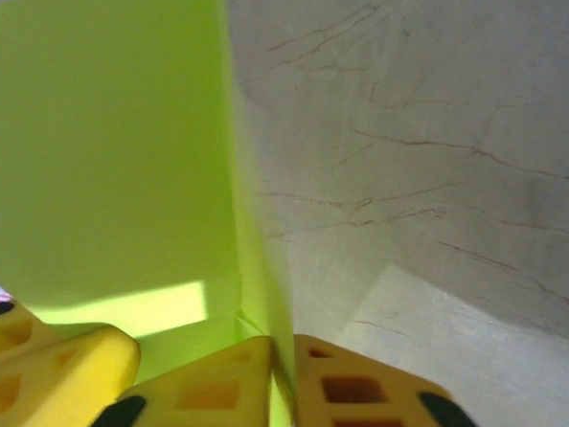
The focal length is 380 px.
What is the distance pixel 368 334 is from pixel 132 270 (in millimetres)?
74

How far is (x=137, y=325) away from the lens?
3.92 inches

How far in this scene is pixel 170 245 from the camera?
100mm

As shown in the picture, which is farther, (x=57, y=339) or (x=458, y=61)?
(x=57, y=339)

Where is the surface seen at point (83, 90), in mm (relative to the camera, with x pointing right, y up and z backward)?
(-45, 28, -83)

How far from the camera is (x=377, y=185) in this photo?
3.75 inches

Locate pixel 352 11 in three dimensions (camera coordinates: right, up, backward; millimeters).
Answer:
(15, 44, -82)

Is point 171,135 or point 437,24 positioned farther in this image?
point 171,135

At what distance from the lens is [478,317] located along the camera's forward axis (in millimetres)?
93

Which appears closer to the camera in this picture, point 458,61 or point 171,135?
point 458,61

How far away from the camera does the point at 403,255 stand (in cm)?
9.9

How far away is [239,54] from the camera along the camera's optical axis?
0.346ft

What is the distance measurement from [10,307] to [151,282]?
0.154ft

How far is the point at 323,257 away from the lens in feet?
0.39

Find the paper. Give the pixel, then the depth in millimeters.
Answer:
[96, 156], 85 millimeters

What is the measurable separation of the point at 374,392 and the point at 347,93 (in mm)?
65

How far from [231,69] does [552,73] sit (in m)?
0.08

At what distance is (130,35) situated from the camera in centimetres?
8.8
